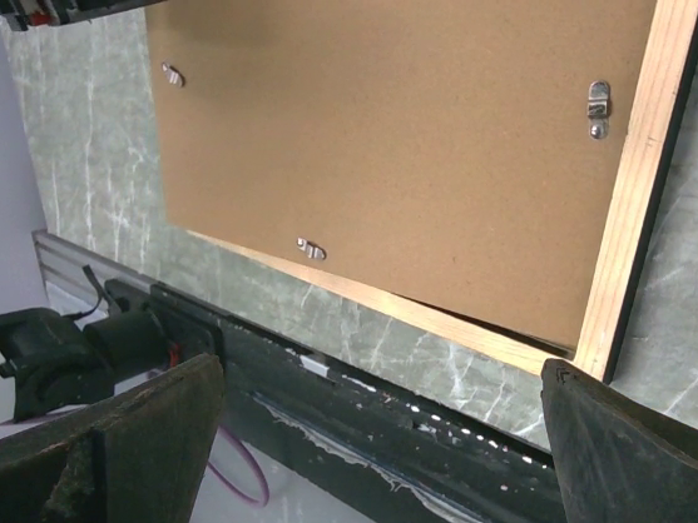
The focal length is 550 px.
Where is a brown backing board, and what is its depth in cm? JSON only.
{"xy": [374, 124], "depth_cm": 30.2}
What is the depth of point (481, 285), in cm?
28.8
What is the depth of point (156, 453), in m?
0.107
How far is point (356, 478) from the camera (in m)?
0.416
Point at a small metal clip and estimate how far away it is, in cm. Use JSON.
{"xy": [599, 96], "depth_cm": 22.3}
